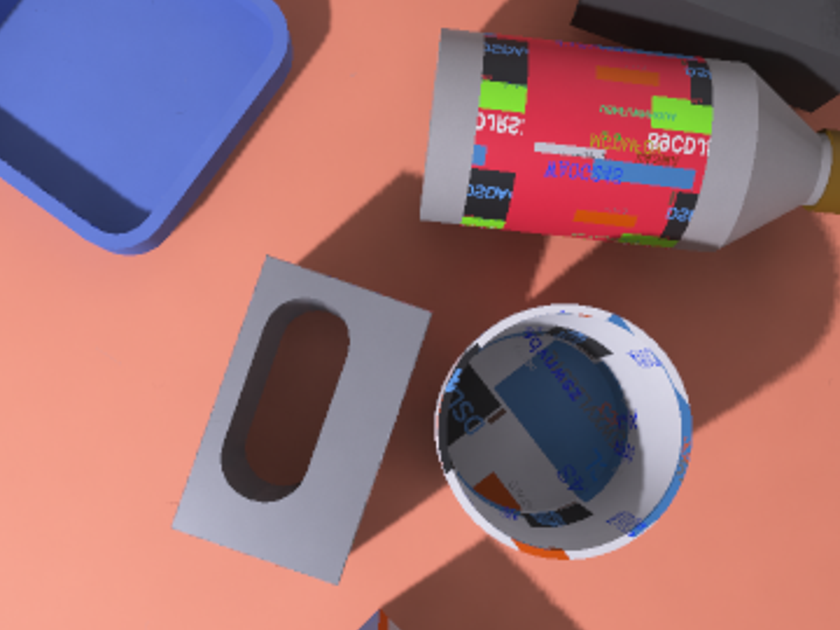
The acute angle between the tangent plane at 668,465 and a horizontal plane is 88 degrees.
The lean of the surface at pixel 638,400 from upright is 3 degrees.
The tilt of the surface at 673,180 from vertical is 60 degrees.
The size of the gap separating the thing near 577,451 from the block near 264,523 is 1.1 cm.
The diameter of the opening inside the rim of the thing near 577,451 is 7.5 cm.
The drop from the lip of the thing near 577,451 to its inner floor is 7.8 cm.
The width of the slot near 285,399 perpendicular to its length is 3.0 cm.
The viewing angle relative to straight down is 4 degrees.
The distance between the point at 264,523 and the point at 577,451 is 12.8 cm.
